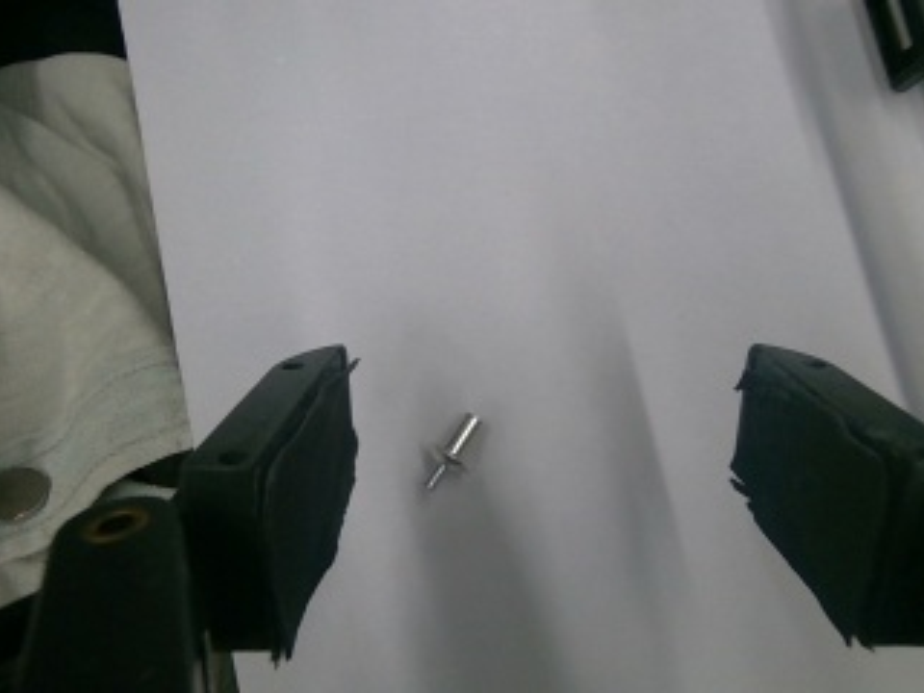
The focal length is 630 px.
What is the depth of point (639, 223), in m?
0.13
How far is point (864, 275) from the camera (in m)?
0.13
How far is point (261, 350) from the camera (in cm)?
13.2
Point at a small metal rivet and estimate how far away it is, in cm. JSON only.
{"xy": [10, 495], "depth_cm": 14.7}
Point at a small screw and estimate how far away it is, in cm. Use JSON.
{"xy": [449, 454], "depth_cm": 12.6}
